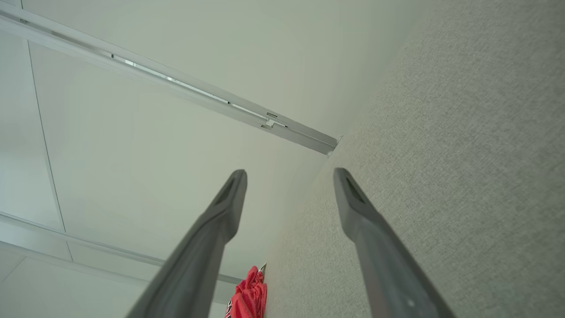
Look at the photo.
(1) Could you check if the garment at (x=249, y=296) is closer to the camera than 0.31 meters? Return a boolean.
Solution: false
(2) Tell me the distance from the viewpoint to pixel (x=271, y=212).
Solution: Depth: 99.3 centimeters.
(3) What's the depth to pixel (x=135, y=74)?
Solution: Depth: 65.2 centimeters.
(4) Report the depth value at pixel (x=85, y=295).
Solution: About 116.2 centimeters.
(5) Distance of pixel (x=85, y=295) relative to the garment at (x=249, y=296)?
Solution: Estimated: 130.6 centimeters.
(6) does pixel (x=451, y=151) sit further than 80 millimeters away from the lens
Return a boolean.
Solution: true
